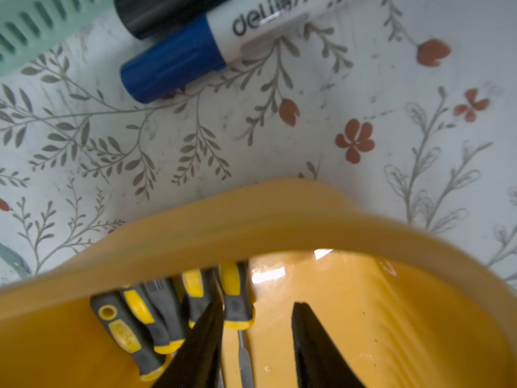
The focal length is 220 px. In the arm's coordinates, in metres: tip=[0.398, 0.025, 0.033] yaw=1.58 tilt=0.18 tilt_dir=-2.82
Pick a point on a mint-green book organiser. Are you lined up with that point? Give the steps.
Mint-green book organiser: pixel (7, 30)
Where the gripper would land: (263, 276)
Error right in the image ≈ -0.088 m
Error up in the image ≈ 0.104 m
Image right, in the arm's axes = (cos(yaw), sin(yaw)) = (cos(1.58), sin(1.58)) = (-0.009, 1.000)
Image up, in the arm's axes = (-sin(yaw), cos(yaw)) = (-1.000, -0.009)
Move = error right × image right + error up × image up = -0.088 × (-0.009, 1.000) + 0.104 × (-1.000, -0.009) = (-0.103, -0.089) m
Target = tip + move = (0.398, 0.025) + (-0.103, -0.089) = (0.295, -0.064) m
Distance to move = √((-0.103)² + (-0.089)²) = 0.136 m
Lined up (within 0.02 m)? 0.136 ≥ 0.02, so no
